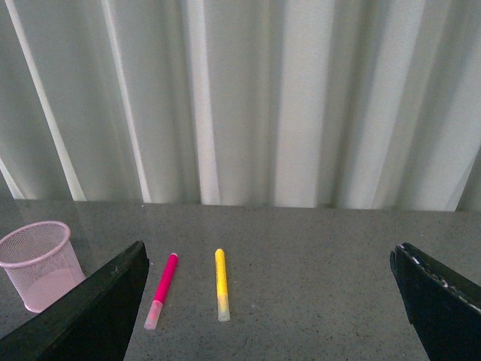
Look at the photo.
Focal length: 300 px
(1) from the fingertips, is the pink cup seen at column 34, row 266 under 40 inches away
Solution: yes
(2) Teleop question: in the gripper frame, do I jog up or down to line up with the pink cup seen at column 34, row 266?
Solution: down
